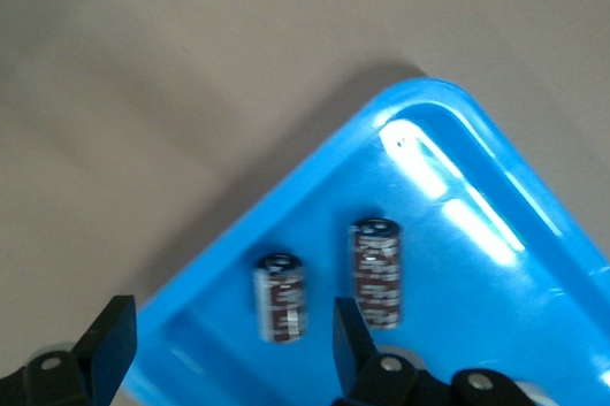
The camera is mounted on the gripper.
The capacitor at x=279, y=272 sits 0.26 m from the camera.
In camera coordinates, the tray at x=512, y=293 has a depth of 0.29 m.
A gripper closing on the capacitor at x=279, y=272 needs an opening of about 0.03 m.
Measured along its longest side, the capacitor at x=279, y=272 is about 0.05 m.
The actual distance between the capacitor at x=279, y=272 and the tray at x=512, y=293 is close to 0.16 m.
